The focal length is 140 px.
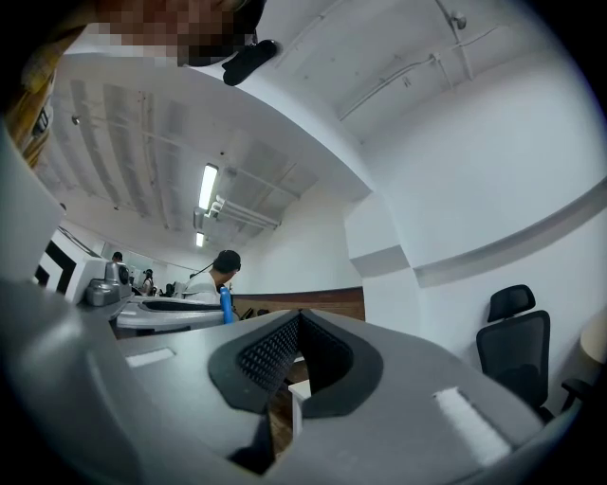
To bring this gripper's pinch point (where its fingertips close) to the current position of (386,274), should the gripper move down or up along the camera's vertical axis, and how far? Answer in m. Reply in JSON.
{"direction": "down", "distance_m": 0.214}

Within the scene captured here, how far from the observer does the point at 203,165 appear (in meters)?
2.08

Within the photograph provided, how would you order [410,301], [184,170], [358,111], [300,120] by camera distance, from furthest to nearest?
[184,170] > [358,111] > [410,301] > [300,120]

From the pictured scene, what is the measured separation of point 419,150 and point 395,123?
0.59 m

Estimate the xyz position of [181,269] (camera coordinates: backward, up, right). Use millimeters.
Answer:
(-3982, -1069, -4302)

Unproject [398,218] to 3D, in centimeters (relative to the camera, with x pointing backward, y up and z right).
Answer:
(-102.8, 16.5, 74.9)

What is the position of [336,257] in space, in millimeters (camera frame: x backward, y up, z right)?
(-1502, -198, 326)

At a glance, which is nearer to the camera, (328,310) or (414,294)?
(414,294)

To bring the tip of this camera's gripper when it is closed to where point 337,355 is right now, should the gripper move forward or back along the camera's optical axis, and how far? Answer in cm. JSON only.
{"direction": "back", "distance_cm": 4.2}

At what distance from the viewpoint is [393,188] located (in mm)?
1129

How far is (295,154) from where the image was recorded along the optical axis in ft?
2.80

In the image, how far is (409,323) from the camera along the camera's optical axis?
0.74 meters

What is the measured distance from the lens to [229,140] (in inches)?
66.26

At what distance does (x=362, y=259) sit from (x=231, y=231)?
396.7 cm

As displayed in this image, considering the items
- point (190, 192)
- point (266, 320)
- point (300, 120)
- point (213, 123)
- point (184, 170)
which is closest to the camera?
point (266, 320)

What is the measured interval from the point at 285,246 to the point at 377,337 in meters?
2.38

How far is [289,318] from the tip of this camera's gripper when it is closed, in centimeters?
1.3

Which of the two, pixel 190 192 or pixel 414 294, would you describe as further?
pixel 190 192

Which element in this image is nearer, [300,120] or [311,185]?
[300,120]

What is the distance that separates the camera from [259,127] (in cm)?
67.3

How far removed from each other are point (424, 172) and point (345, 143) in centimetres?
75.6

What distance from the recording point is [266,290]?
100.39 inches

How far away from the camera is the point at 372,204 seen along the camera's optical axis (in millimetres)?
1069

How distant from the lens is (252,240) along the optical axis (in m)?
4.13

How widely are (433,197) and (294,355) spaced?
1.27 metres

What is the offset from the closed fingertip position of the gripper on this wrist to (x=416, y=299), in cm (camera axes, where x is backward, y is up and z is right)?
(-64.5, -34.6, 73.0)

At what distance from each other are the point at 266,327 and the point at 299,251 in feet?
6.54
